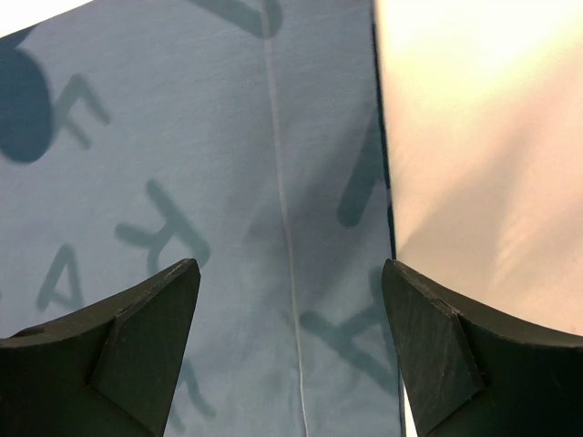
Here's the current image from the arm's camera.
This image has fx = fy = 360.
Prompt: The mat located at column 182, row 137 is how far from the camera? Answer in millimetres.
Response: 184 mm

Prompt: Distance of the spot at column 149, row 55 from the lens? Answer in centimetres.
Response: 18.5 cm

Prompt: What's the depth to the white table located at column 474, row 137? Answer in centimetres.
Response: 13.9 cm

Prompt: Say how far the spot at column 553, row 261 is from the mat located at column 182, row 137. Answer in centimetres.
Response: 17.3 cm

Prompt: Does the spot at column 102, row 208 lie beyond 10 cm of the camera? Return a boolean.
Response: true

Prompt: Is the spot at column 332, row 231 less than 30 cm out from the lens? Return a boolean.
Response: true

